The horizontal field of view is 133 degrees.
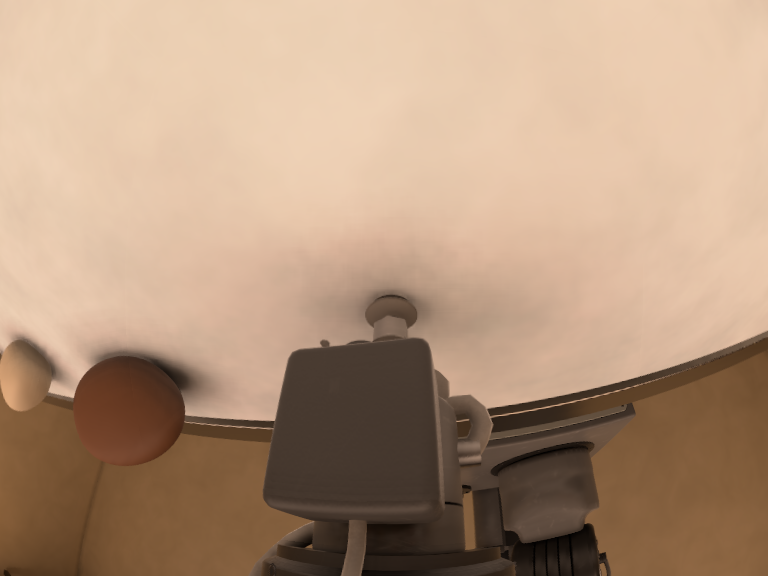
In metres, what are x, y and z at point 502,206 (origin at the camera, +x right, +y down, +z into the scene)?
(0.037, -0.025, 0.095)

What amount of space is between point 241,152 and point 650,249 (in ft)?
0.500

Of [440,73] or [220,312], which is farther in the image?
[220,312]

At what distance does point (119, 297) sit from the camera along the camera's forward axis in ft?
0.424

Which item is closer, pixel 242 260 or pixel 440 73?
pixel 440 73

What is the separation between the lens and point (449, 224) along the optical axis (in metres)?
0.101

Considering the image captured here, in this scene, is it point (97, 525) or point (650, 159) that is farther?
point (97, 525)

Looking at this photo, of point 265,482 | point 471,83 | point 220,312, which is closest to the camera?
point 265,482

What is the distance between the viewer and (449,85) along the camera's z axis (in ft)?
0.232

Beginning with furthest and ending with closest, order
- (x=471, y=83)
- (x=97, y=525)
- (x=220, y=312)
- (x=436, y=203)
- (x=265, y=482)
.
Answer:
(x=97, y=525) > (x=220, y=312) > (x=436, y=203) > (x=471, y=83) > (x=265, y=482)

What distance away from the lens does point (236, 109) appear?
0.244 feet

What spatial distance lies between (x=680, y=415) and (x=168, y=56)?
285.8cm

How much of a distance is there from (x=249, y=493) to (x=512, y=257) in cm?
256.5

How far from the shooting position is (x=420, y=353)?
0.207 ft

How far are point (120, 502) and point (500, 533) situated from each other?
3.337 m

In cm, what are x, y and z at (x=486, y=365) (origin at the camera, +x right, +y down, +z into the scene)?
(5.2, 3.9, 15.8)

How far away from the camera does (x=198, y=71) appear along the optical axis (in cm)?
6.5

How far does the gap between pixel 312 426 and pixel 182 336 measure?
0.131m

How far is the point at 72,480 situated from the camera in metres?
1.730

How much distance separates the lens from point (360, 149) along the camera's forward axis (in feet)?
0.276

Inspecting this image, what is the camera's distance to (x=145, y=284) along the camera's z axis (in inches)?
4.82

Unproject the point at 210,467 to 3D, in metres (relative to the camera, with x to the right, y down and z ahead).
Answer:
(-1.382, 1.430, 2.106)

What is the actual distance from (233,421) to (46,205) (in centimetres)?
24.2
